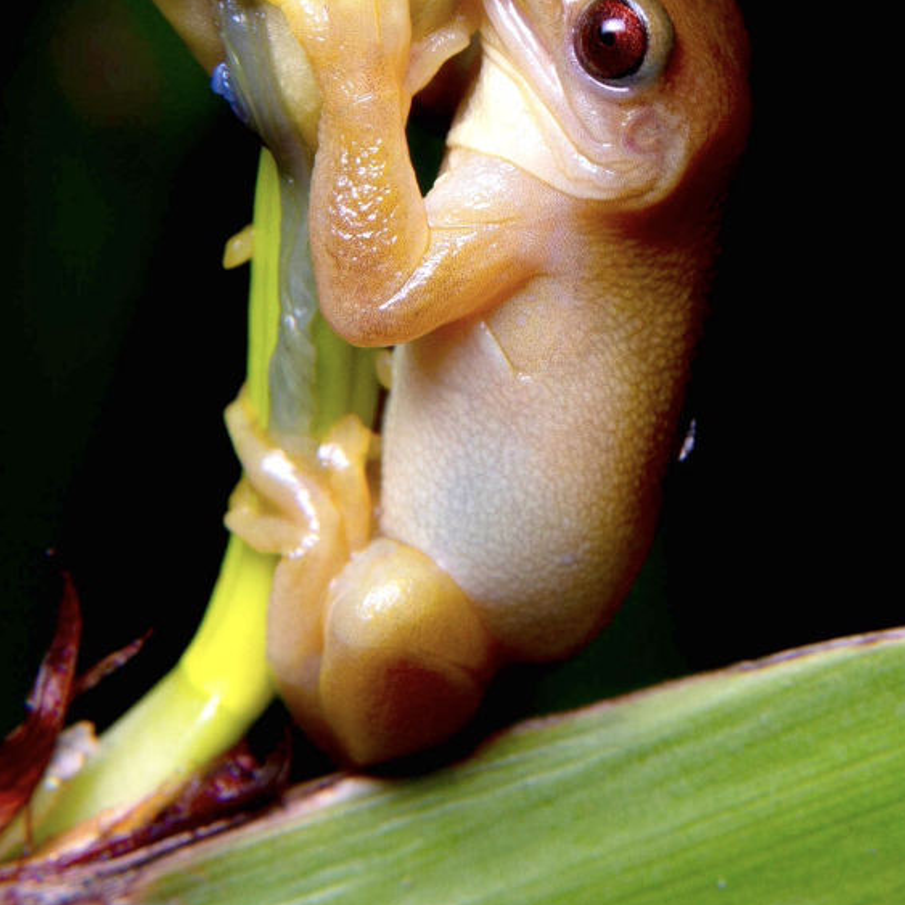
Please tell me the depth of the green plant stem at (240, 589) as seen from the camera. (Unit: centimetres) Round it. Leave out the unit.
6

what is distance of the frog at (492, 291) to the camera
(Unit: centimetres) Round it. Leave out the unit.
6

